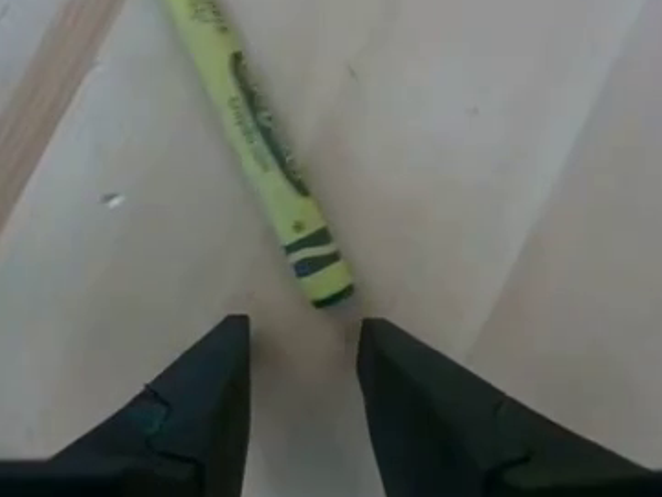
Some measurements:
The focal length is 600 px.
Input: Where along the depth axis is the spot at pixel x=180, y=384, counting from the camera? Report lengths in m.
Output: Approx. 0.075 metres
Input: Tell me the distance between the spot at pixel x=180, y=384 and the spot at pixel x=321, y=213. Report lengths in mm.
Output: Approx. 40 millimetres
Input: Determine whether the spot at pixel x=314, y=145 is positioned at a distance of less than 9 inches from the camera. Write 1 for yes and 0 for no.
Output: 1
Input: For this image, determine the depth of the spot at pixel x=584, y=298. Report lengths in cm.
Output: Approx. 10.8 centimetres
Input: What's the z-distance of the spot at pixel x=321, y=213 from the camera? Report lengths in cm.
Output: Approx. 10.3 centimetres
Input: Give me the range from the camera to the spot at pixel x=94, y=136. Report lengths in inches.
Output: Approx. 3.9 inches
